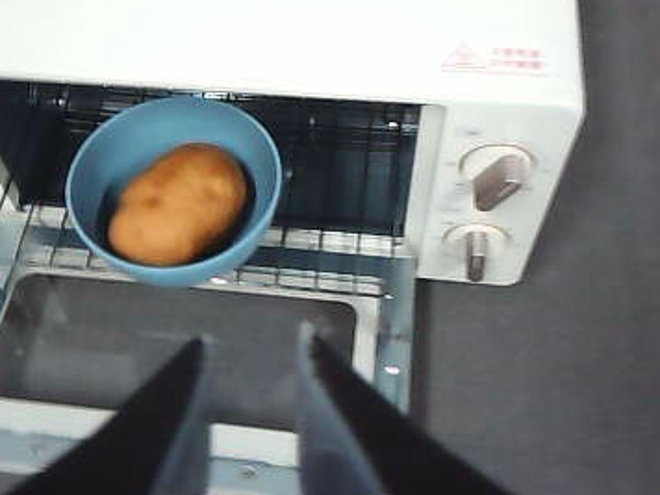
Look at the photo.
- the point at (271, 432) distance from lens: 0.52m.
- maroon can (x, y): Maroon can not visible.
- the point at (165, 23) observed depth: 0.44m.
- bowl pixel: (99, 169)
